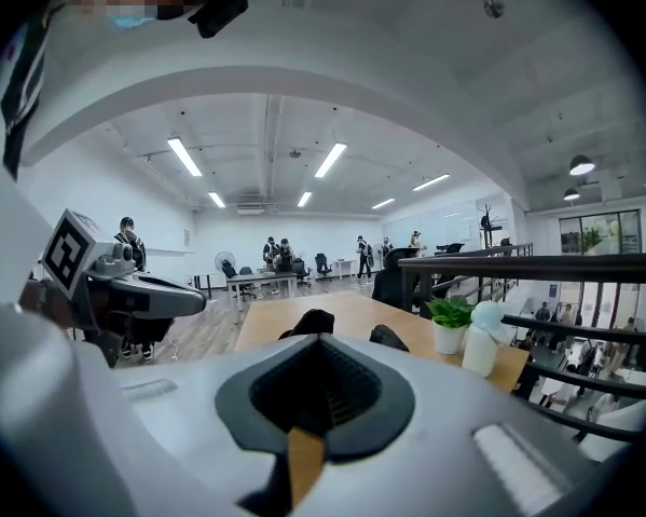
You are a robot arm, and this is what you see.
Estimate depth: pixel (370, 143). Report lengths in m. Format: JSON

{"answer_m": 3.35}

Check: pixel (231, 155) nearer than 1.8m to camera? Format: JSON

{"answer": false}

camera to pixel (207, 343) distance pls
Report lengths in m. Format: JSON

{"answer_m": 1.92}

What depth would a depth sensor at the camera report for pixel (286, 109) (m)? Format: JSON

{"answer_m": 2.18}

How far away from the viewer does pixel (335, 123) sit (m)? Format: JSON

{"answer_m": 2.66}

What's the straight distance from pixel (370, 143) over to pixel (286, 109) (m)? Format: JSON

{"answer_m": 2.15}

